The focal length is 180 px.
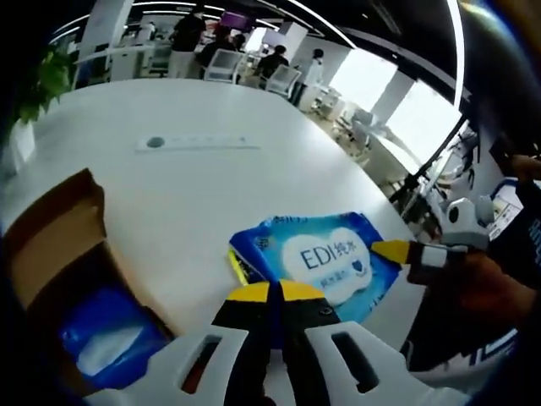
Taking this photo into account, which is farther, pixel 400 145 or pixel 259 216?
pixel 400 145

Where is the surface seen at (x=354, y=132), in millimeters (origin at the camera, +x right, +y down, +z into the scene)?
(1599, -1439, 3243)

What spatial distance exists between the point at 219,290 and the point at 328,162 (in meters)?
0.48

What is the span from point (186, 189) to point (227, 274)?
14.9cm

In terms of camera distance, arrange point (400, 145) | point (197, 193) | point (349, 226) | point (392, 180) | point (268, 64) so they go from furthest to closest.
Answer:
point (400, 145), point (268, 64), point (392, 180), point (197, 193), point (349, 226)

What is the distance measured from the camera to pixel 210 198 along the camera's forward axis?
27.0 centimetres

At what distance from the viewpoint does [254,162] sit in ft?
1.24

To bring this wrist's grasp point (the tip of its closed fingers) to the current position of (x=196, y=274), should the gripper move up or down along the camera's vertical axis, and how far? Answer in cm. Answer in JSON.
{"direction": "down", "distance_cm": 3.6}

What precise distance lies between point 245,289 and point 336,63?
601.5 centimetres

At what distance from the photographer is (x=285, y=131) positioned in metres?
0.57

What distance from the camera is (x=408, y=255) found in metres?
0.15

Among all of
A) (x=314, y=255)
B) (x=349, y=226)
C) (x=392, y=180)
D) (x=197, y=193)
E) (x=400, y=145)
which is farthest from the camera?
(x=400, y=145)

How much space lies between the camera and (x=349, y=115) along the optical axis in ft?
12.54

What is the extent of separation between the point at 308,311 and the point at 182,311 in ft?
0.52

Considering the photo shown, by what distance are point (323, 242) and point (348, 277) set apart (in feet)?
0.13

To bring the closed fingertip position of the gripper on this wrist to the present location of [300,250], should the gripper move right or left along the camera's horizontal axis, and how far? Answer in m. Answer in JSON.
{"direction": "right", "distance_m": 0.021}

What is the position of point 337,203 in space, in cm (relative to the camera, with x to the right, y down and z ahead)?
(14.5, 0.2, 41.0)

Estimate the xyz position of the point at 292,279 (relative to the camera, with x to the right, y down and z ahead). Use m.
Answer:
(0.011, 0.055, 0.119)

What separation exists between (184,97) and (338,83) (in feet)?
17.35

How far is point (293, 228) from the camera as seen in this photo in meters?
0.15

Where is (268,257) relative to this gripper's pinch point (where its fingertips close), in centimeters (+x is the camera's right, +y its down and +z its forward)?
(-0.4, -1.1, 0.1)

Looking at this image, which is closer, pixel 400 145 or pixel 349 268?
pixel 349 268

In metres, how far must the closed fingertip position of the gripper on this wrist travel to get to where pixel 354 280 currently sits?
0.08

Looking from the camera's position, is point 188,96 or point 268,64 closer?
point 188,96

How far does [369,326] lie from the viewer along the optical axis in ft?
0.73

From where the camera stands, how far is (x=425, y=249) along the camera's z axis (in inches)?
5.57

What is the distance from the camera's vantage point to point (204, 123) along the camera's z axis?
16.00 inches
